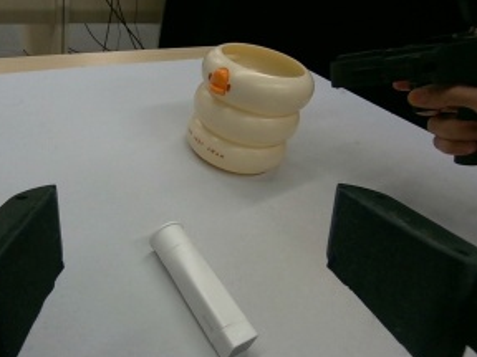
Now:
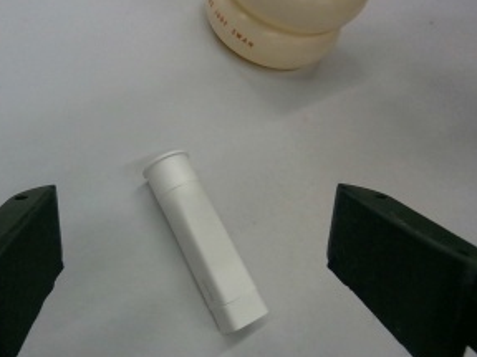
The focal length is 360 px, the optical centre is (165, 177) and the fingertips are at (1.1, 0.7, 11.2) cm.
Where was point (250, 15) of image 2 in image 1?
[221, 138]
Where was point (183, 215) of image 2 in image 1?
[182, 265]
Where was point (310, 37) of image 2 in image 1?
[266, 148]
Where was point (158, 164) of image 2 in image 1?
[160, 232]
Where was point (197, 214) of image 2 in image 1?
[194, 263]
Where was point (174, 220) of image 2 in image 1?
[176, 271]
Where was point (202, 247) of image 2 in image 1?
[200, 286]
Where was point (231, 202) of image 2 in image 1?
[220, 265]
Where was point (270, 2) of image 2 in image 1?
[232, 126]
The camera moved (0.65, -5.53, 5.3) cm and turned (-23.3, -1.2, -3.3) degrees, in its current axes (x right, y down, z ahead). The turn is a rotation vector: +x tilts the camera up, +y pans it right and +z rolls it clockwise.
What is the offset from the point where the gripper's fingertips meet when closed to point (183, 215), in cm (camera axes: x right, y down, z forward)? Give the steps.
In image 1: (182, 265)
Lens distortion: small
Corrected for the turn = (182, 265) rotated by (23.3, 1.2, 3.3) degrees = (189, 117)
Shift in y = 117 − 215 = -98 px
Pixels from centre = 117 − 177 = -60 px
Depth = (focal length × move down − pixels from centre × move ahead) / shift = (360 × (-5.53) − (-60) × 5.3) / (-98) = (-1990.8 − (-318)) / (-98) = -1672.8 / (-98) = 17.1 cm
Right of the camera = (x − centre x) × depth / focal length = (183 − 165) × 17.1 / 360 = 0.9 cm
Down from the camera = (y − centre y) × depth / focal length = (215 − 177) × 17.1 / 360 = 1.8 cm
From the fingertips = (right, down, depth) − fingertips = (0.9, 1.8, 17.1) − (1.1, 0.7, 11.2) = (-0.2, 1.1, 5.9) cm
Between the fingers? no
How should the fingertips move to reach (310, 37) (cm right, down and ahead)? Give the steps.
In image 1: (266, 148)
Lens distortion: small
Corrected for the turn = (266, 148) rotated by (23.3, 1.2, 3.3) degrees = (294, -7)
Shift in y = -7 − 37 = -44 px
Pixels from centre = -7 − 177 = -184 px
Depth = (focal length × move down − pixels from centre × move ahead) / shift = (360 × (-5.53) − (-184) × 5.3) / (-44) = (-1990.8 − (-975.2)) / (-44) = -1015.6 / (-44) = 23.1 cm
Right of the camera ≈ 9.4 cm
Down from the camera ≈ -9.2 cm
From the fingertips = (right, down, depth) − fingertips = (9.4, -9.2, 23.1) − (1.1, 0.7, 11.2) = (8.3, -9.9, 11.9) cm
Between the fingers? no
